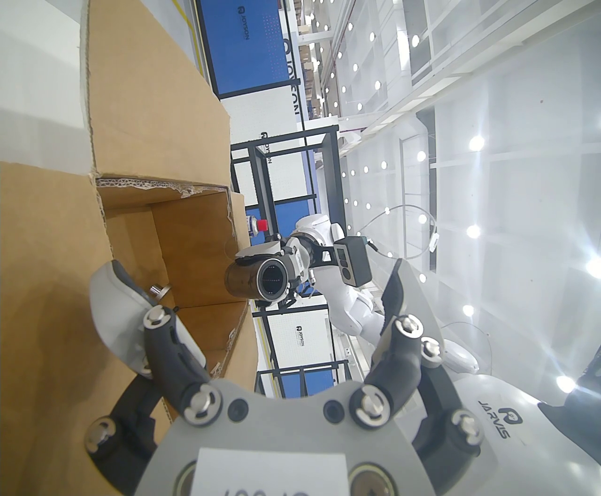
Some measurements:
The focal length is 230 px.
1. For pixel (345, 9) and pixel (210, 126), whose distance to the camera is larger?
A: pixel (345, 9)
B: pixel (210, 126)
A
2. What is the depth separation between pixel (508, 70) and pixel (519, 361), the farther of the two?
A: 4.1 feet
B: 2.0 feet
B
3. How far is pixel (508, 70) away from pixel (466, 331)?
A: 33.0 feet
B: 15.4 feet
B
